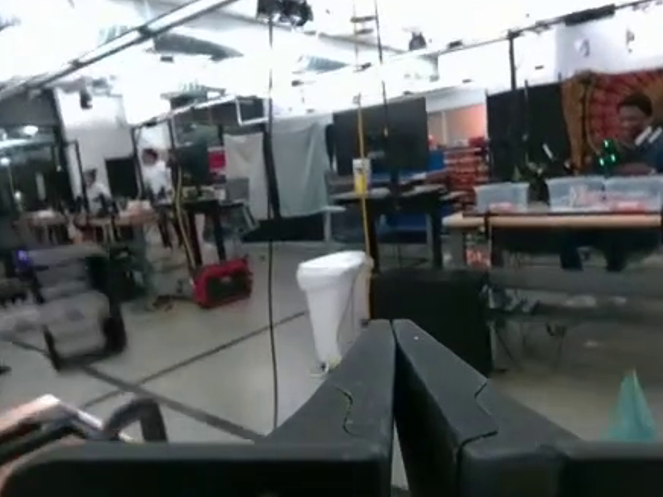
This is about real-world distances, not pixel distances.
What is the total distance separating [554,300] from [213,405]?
1897 millimetres

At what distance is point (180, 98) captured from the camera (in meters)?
5.03

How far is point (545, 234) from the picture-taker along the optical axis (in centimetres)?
252.1

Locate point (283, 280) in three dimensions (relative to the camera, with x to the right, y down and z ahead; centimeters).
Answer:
(-42.8, 29.1, 449.0)

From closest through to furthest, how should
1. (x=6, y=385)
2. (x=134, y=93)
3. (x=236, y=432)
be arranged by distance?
(x=236, y=432), (x=6, y=385), (x=134, y=93)

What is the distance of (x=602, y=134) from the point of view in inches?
119.51

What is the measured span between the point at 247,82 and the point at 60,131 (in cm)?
184.4

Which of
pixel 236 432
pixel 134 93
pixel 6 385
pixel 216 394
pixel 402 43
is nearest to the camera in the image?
pixel 236 432

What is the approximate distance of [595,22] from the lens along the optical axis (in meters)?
3.43

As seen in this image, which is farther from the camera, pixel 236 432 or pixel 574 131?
pixel 574 131

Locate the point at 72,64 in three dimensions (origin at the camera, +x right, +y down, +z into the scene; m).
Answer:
(-2.313, -1.645, 4.469)

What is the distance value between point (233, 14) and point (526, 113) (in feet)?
9.35

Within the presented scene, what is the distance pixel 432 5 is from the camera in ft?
13.28

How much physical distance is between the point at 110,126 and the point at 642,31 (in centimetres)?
461.9

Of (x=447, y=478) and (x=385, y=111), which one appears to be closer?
(x=447, y=478)

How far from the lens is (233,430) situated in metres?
2.20

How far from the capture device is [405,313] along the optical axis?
2318 millimetres

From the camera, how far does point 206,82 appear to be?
5.06 metres

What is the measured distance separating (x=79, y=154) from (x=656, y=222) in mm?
4820

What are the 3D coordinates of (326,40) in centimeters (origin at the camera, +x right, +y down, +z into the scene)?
(-4.3, -191.6, 454.4)

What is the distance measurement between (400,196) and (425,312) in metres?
0.72

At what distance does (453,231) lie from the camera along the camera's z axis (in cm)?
254.2
